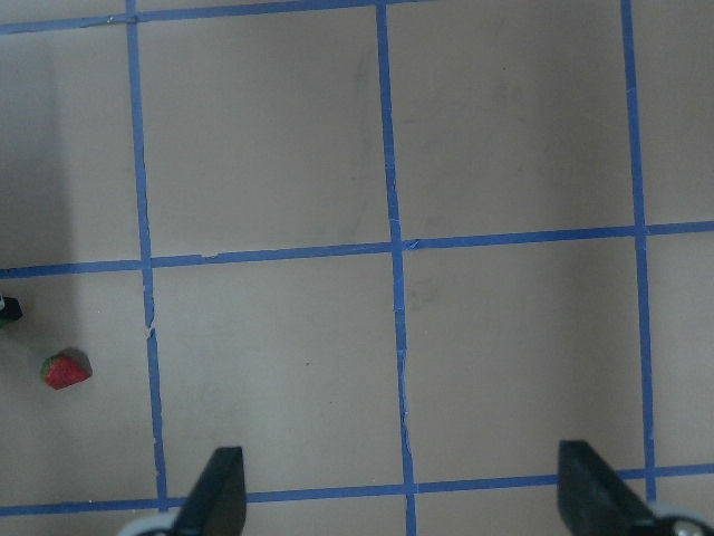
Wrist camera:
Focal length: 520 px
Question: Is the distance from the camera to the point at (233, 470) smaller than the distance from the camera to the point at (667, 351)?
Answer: yes

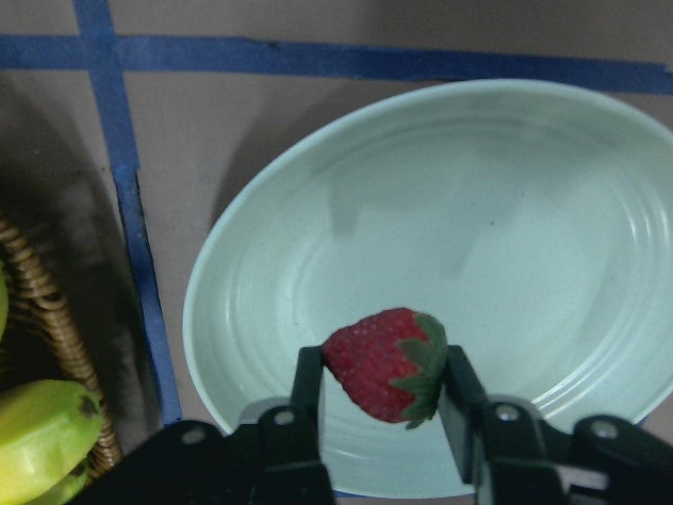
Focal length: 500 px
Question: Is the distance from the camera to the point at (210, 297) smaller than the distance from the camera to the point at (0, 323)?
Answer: no

